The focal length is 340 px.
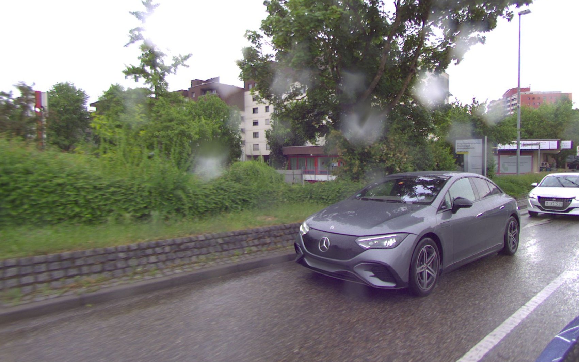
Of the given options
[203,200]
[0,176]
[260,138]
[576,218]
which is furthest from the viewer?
[260,138]

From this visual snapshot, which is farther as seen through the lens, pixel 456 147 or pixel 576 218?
pixel 456 147

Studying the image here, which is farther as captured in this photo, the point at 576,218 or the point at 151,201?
the point at 576,218

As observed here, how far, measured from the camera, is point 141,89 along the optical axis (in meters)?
17.2

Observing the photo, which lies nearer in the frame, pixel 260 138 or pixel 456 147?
pixel 456 147

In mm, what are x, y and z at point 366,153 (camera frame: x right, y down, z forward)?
(2389, -834, 10397)

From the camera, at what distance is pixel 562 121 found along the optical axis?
172 ft

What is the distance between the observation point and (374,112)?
11641 mm

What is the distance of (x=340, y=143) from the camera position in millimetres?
10388

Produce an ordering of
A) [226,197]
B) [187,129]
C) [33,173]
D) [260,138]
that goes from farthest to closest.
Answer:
[260,138] → [187,129] → [226,197] → [33,173]

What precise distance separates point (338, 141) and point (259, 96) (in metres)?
4.66

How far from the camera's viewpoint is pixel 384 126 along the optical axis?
37.6ft

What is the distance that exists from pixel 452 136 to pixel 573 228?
368 inches

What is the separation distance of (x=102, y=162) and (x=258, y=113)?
69857mm

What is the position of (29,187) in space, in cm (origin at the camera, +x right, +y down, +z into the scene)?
(-433, 10, 571)

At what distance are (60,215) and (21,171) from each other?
92 centimetres

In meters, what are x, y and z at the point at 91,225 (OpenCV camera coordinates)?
(-3.44, 0.74, 5.97)

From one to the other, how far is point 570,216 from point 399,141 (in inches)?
228

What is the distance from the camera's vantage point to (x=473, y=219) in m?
4.92

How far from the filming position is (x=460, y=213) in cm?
474

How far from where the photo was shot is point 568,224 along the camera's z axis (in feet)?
31.1

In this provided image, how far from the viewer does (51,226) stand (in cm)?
573

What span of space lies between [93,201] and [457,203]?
6.03 metres
